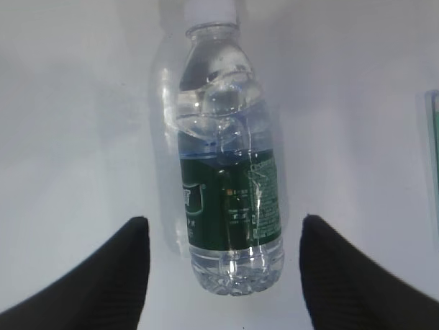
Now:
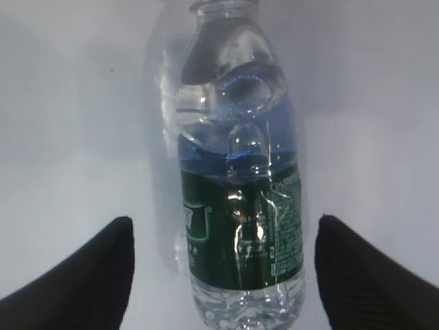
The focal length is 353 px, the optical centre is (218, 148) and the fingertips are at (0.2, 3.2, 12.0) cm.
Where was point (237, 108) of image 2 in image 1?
[223, 106]
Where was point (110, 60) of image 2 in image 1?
[121, 74]
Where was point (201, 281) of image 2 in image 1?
[198, 247]
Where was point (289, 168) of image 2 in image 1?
[265, 154]
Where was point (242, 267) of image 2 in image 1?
[230, 231]
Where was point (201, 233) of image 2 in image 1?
[197, 207]
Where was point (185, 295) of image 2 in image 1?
[187, 274]
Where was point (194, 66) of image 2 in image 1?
[190, 76]
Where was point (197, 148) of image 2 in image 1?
[193, 138]
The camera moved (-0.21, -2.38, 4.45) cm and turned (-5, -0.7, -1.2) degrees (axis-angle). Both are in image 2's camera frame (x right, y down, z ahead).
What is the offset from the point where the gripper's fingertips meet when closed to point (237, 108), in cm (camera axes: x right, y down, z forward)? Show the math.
Same point in image 1: (223, 106)
Lens distortion: small
With the camera's turn undone = (223, 106) rotated by (5, 0.7, 1.2) degrees = (229, 74)
Shift in y = 74 - 108 = -34 px
Pixels from centre = 74 - 148 = -74 px
Depth = (focal length * move down - pixels from centre * move ahead) / shift = (353 * (-2.38) - (-74) * 4.45) / (-34) = (-840.14 - (-329.3)) / (-34) = -510.84 / (-34) = 15.0 cm
Right of the camera = (x - centre x) * depth / focal length = (237 - 218) * 15.0 / 353 = 0.8 cm
Down from the camera = (y - centre y) * depth / focal length = (108 - 148) * 15.0 / 353 = -1.7 cm
From the fingertips = (right, down, depth) - fingertips = (0.8, -1.7, 15.0) - (0.2, 3.2, 12.0) = (0.6, -4.9, 3.0) cm
Between the fingers? no
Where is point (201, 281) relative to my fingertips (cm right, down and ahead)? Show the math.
Same point in image 1: (198, 247)
Lens distortion: small
With the camera's turn undone = (198, 247) rotated by (5, 0.7, 1.2) degrees = (201, 214)
Shift in y = 214 - 281 = -67 px
Pixels from centre = 214 - 148 = 66 px
Depth = (focal length * move down - pixels from centre * move ahead) / shift = (353 * (-2.38) - 66 * 4.45) / (-67) = (-840.14 - 293.7) / (-67) = -1133.84 / (-67) = 16.9 cm
Right of the camera = (x - centre x) * depth / focal length = (201 - 218) * 16.9 / 353 = -0.8 cm
Down from the camera = (y - centre y) * depth / focal length = (281 - 148) * 16.9 / 353 = 6.4 cm
From the fingertips = (right, down, depth) - fingertips = (-0.8, 6.4, 16.9) - (0.2, 3.2, 12.0) = (-1.0, 3.2, 4.9) cm
Between the fingers? no
